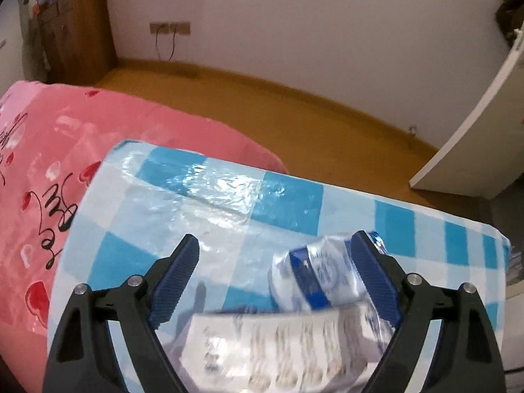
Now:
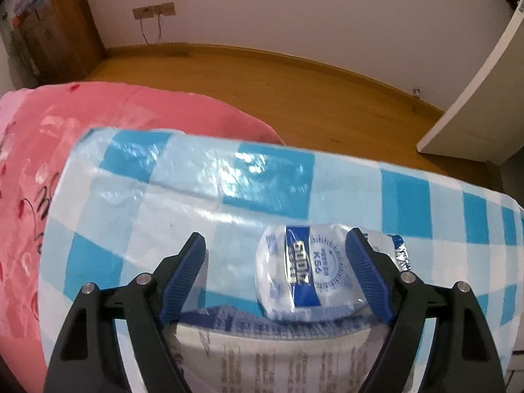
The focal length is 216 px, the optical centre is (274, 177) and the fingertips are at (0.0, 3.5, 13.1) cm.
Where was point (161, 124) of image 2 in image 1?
[182, 144]
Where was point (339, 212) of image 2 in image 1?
[342, 232]
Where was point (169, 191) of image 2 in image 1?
[203, 205]
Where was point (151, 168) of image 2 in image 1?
[189, 184]
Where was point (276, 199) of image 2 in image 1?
[293, 219]
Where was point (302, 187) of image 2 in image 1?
[313, 210]
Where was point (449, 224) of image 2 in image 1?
[431, 247]
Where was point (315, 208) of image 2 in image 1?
[323, 228]
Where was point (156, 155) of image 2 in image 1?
[193, 174]
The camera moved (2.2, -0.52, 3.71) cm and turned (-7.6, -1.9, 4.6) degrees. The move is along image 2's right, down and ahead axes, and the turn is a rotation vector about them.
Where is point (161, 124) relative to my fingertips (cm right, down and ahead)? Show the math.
In image 1: (182, 144)
Lens distortion: too large to triangulate
Depth by eye ~ 29.4 cm
Right of the camera ~ -17.5 cm
Down from the camera ~ -8.1 cm
From the fingertips = (right, down, depth) - fingertips = (-17.5, -8.1, 29.4) - (0.0, 3.5, 13.1) = (-17.5, -11.6, 16.3) cm
Between the fingers? no
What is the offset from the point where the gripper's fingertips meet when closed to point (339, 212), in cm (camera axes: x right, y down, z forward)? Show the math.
In image 1: (342, 232)
Lens distortion: too large to triangulate
Depth by eye ~ 14.4 cm
Right of the camera ~ 4.5 cm
Down from the camera ~ 2.4 cm
From the fingertips = (right, down, depth) - fingertips = (4.5, 2.4, 14.4) - (0.0, 3.5, 13.1) = (4.5, -1.1, 1.3) cm
Between the fingers? no
